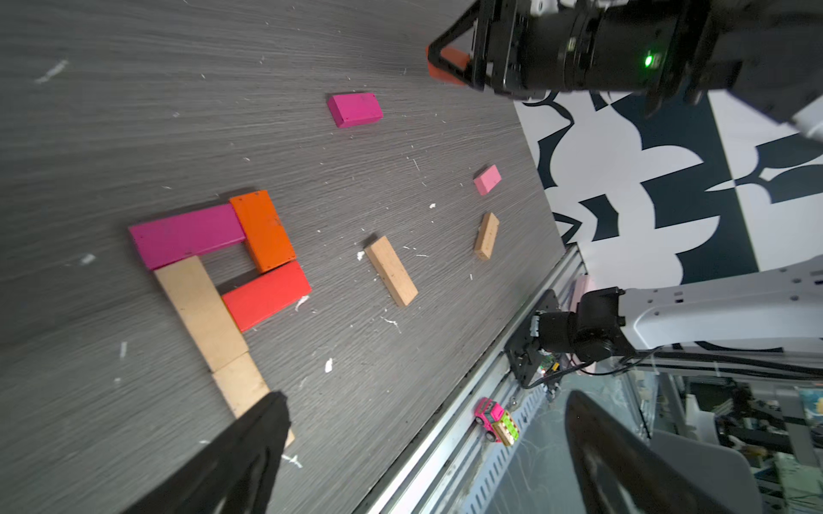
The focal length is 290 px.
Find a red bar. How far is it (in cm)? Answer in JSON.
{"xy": [265, 294], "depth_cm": 22.8}
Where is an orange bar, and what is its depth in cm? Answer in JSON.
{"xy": [262, 231], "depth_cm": 23.7}
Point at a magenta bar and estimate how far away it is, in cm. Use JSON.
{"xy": [187, 236], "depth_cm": 20.3}
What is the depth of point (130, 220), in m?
0.196
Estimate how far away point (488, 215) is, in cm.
47.3
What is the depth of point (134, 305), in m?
0.190
